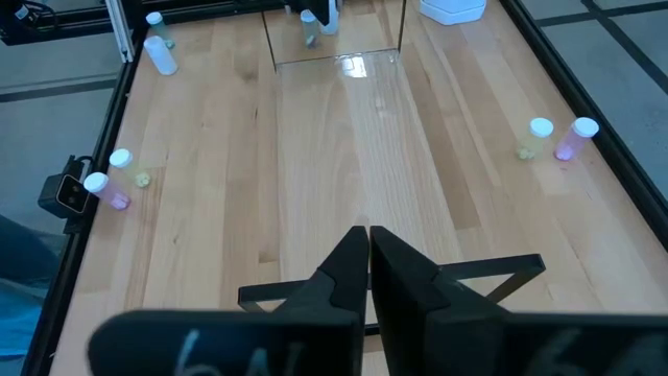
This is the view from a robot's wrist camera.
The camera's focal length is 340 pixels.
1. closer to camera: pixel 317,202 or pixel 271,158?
pixel 317,202
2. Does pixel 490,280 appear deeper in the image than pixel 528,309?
nope
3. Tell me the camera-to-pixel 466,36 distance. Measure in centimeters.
61.7
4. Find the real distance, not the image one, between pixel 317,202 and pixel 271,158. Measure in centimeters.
13.4
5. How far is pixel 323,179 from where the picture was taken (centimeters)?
42.4
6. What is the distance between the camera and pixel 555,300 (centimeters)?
37.0
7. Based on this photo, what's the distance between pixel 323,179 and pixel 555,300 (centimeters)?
29.7
